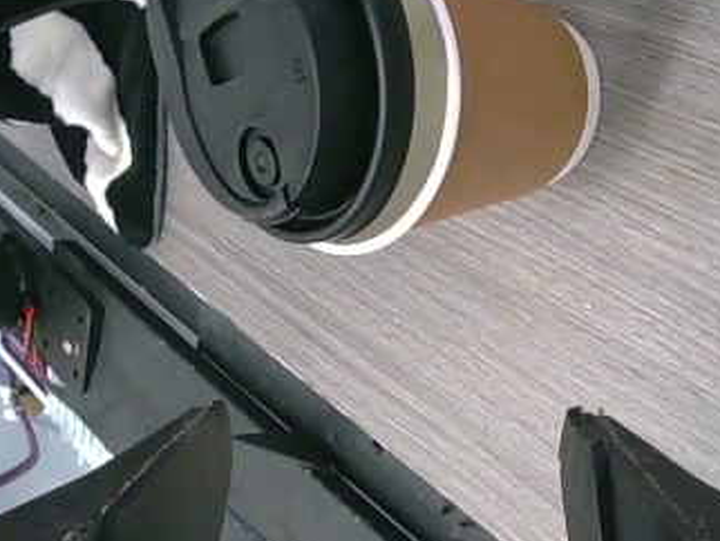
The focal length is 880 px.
Distance of the spot at (x=401, y=466) from the lens? Reply in plain English.
The depth is 0.400 m.
At what distance from the camera does the spot at (x=683, y=300) appear? Reply in plain English.
I'd estimate 0.274 m.
Estimate how far from the lens the spot at (x=363, y=434) is. Reply in plain English.
Roughly 0.416 m from the viewpoint.
Quick one: the spot at (x=374, y=347) or the spot at (x=437, y=54), which is farther out from the camera? Reply in plain English.
The spot at (x=374, y=347) lies farther out.
Please determine how far apart the spot at (x=300, y=504) and the spot at (x=437, y=54) are. Reply in plain English.
0.278 m or so.
How much distance separates the camera from the spot at (x=300, y=504)? Reply in plain English.
Looks like 0.430 m.
How far away from the viewer does the spot at (x=383, y=43) sit? Reply in plain English.
Looks like 0.198 m.
